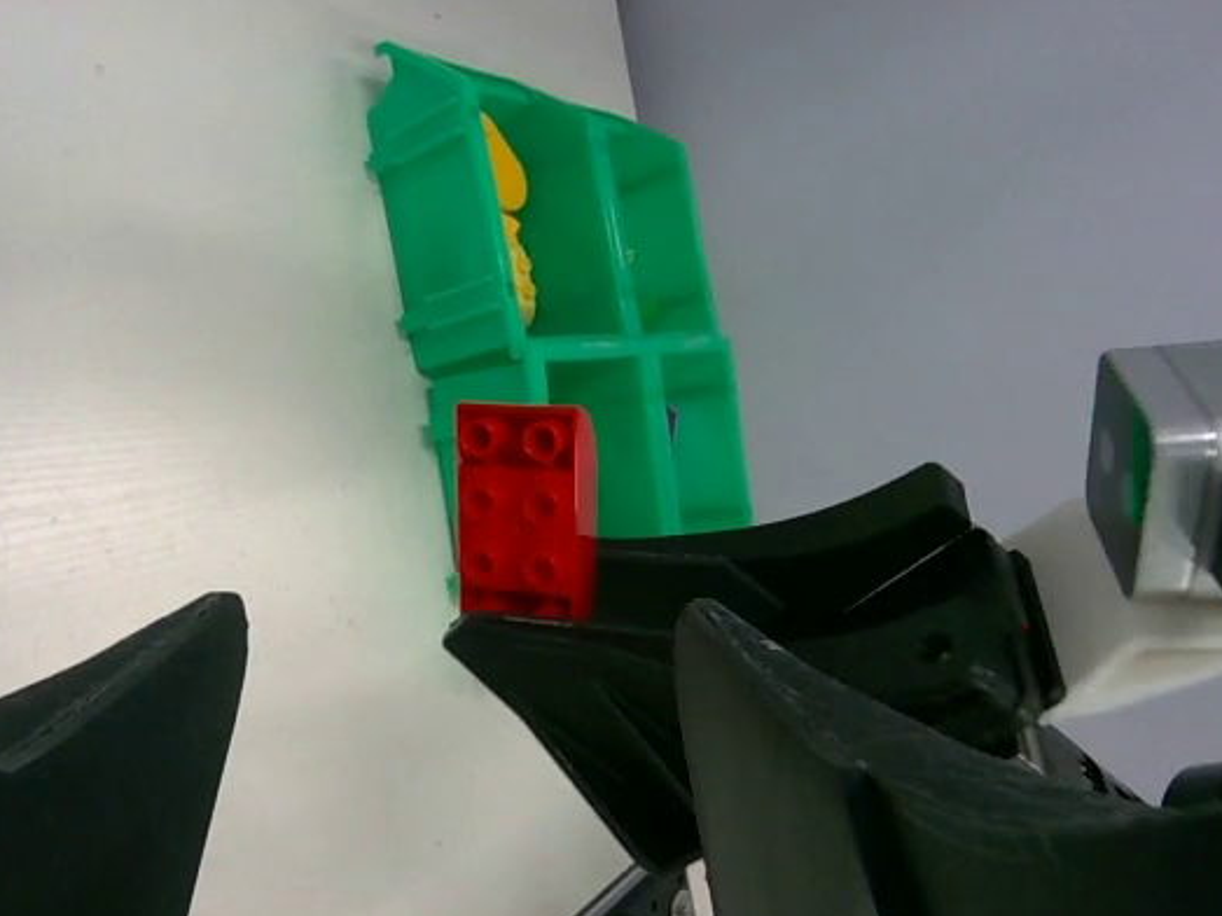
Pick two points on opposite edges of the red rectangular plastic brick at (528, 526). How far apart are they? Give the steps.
Real size ~ 5.0 cm
Edges: (528, 405), (528, 613)
Size in pixels = 613 - 405 = 208 px
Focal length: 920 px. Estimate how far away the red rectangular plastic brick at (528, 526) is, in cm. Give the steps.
Distance from the camera = focal length * real size / size in pixels = 920 * 5.0 / 208 = 22.1 cm
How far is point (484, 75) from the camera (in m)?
0.515
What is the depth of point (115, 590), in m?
0.360
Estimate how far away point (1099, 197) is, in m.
0.610
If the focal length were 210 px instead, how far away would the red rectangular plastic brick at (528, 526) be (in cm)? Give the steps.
Distance from the camera = focal length * real size / size in pixels = 210 * 5.0 / 208 = 5.0 cm
